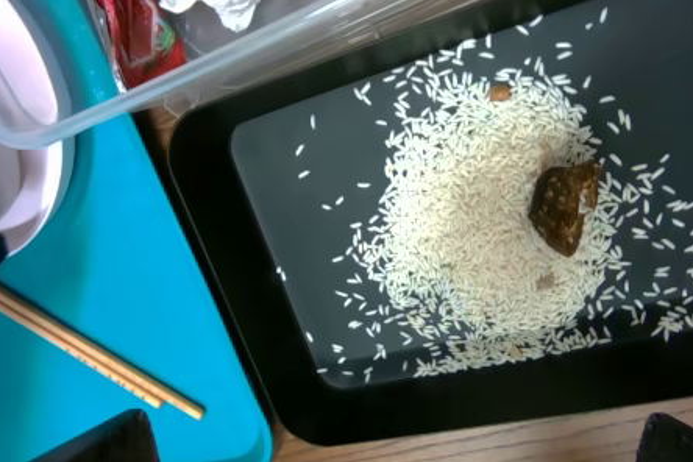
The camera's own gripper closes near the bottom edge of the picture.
Q: in the gripper's frame, how should the end effector translate to align with the brown scrap @ (565, 191) in cm? Move 7.3 centimetres right and 0.5 centimetres up.
With 20 centimetres more along my pointing direction, would I still be short of the brown scrap @ (565, 191)? no
